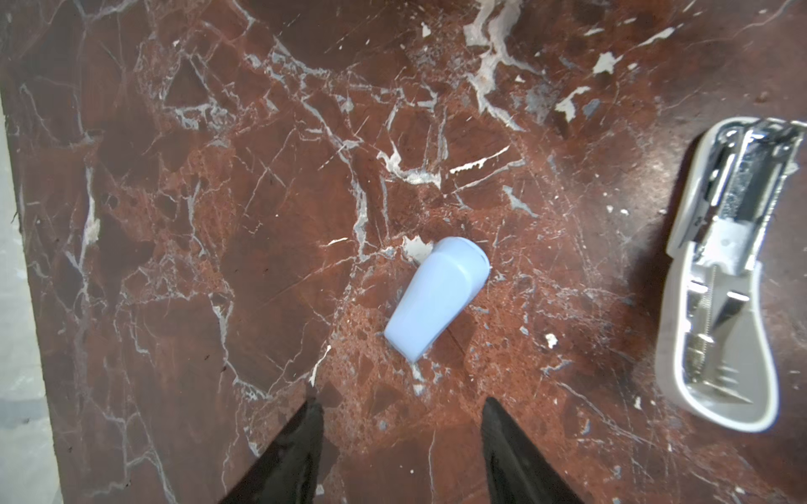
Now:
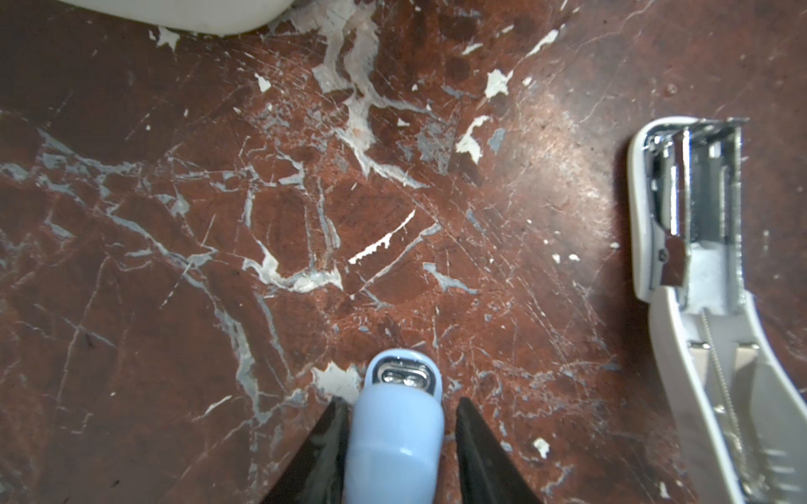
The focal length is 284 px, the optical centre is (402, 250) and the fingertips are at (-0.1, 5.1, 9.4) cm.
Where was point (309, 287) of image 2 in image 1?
[417, 182]
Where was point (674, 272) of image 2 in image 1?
[700, 232]
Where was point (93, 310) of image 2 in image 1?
[278, 160]
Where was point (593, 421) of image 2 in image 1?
[598, 335]
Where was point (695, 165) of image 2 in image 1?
[759, 161]
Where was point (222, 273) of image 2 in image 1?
[363, 157]
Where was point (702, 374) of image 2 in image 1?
[693, 307]
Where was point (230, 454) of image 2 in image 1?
[336, 274]
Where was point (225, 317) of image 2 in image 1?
[357, 186]
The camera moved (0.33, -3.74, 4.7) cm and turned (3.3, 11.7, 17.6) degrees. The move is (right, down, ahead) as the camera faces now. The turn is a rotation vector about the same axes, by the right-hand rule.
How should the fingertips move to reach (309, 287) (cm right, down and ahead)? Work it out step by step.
Same point in image 1: (417, 182)
Lens distortion: small, but non-square pixels can throw off triangulation
Depth by eye ≈ 11.4 cm
Right of the camera = (x − centre x) × depth ÷ focal length = (309 − 402) × 11.4 ÷ 284 = -3.7 cm
Down from the camera = (y − centre y) × depth ÷ focal length = (287 − 250) × 11.4 ÷ 284 = 1.5 cm
Offset = (right, down, depth) − fingertips = (-3.7, 1.5, 11.4) − (-0.1, 5.1, 9.4) = (-3.6, -3.6, 2.0) cm
Would the fingertips close on that exact spot? no
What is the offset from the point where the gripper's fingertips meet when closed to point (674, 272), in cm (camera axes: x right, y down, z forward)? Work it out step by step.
Same point in image 1: (700, 232)
Lens distortion: small
With the camera's turn undone = (700, 232) rotated by (-3.3, -11.7, -17.6) degrees = (584, 183)
Shift in x = 584 − 674 = -90 px
Pixels from centre = 584 − 402 = 182 px
Depth = (focal length × move right − pixels from centre × move ahead) ÷ shift = (284 × 0.33 − 182 × 4.7) ÷ (-90) = (93.72 − 855.4) ÷ (-90) = -761.68 ÷ (-90) = 8.5 cm
Right of the camera = (x − centre x) × depth ÷ focal length = (674 − 402) × 8.5 ÷ 284 = 8.1 cm
Down from the camera = (y − centre y) × depth ÷ focal length = (272 − 250) × 8.5 ÷ 284 = 0.7 cm
Offset = (right, down, depth) − fingertips = (8.1, 0.7, 8.5) − (-0.1, 5.1, 9.4) = (8.2, -4.4, -0.9) cm
Would the fingertips close on that exact spot? no
